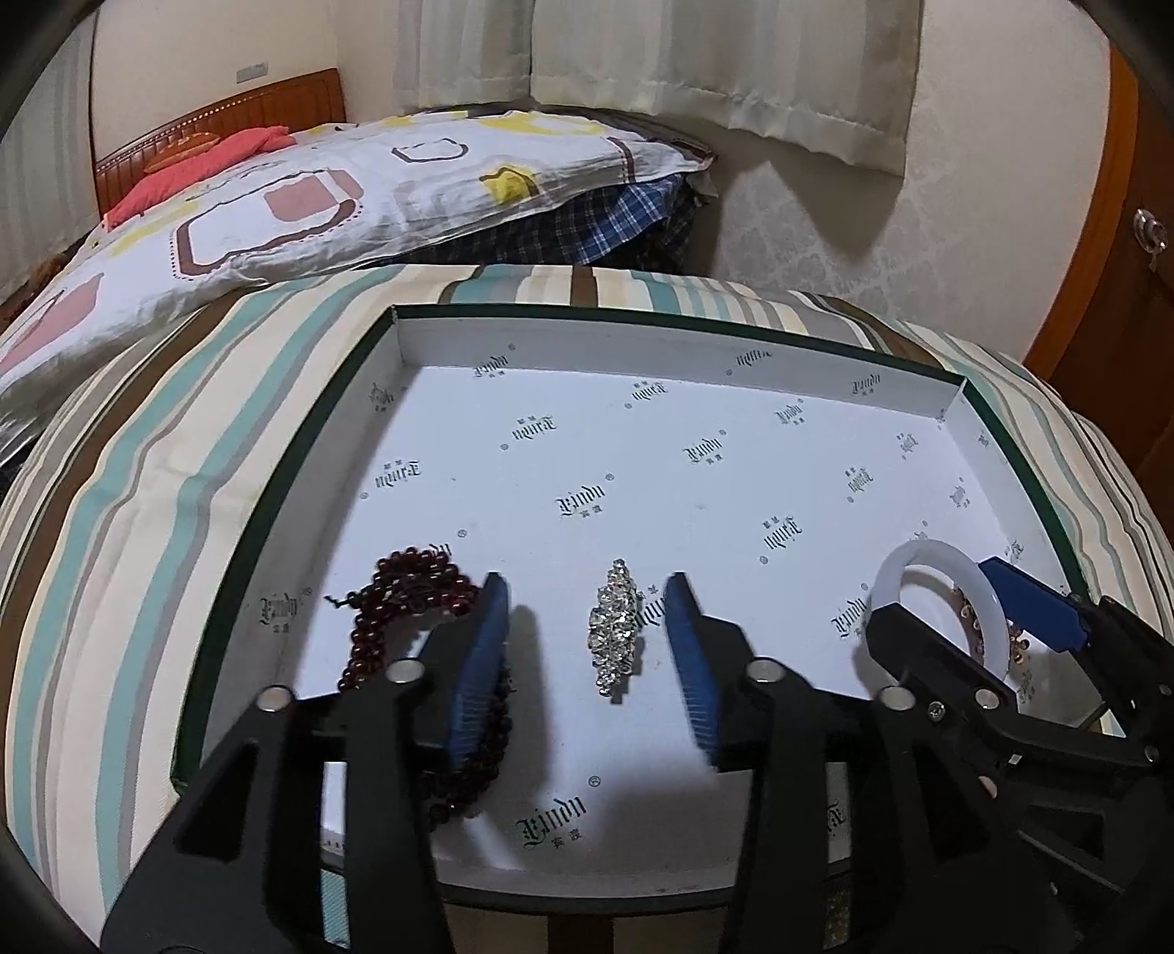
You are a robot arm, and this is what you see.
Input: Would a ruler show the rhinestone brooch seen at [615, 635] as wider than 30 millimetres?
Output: Nope
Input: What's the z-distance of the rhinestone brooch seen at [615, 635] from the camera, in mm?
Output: Around 127 millimetres
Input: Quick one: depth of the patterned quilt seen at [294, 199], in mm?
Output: Around 413 millimetres
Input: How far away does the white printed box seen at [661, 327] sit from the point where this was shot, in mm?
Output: Around 199 millimetres
